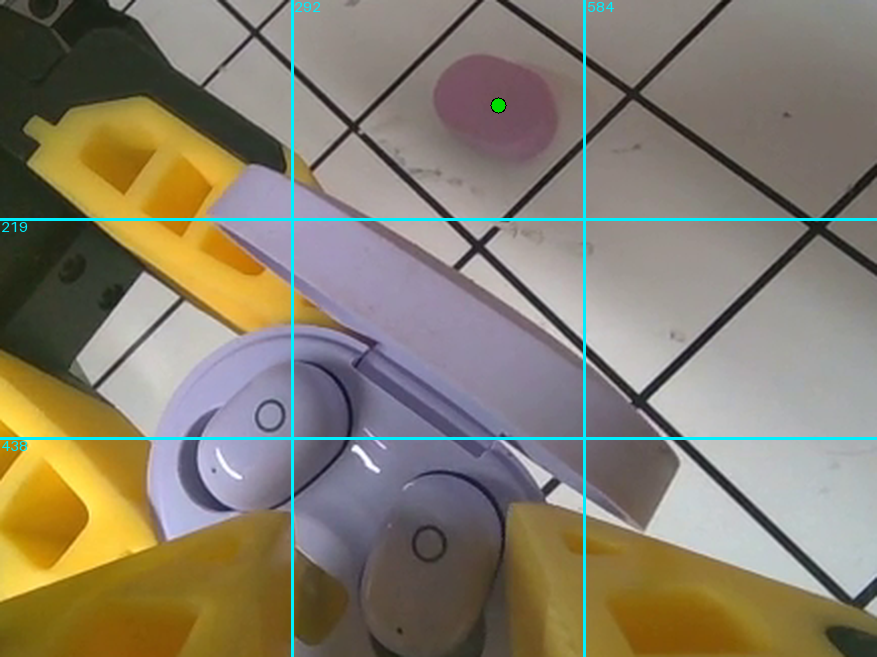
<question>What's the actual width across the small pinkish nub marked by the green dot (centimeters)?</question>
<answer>Approx. 6.2 centimeters</answer>
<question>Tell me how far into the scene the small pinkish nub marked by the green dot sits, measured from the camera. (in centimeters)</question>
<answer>Approx. 36.5 centimeters</answer>
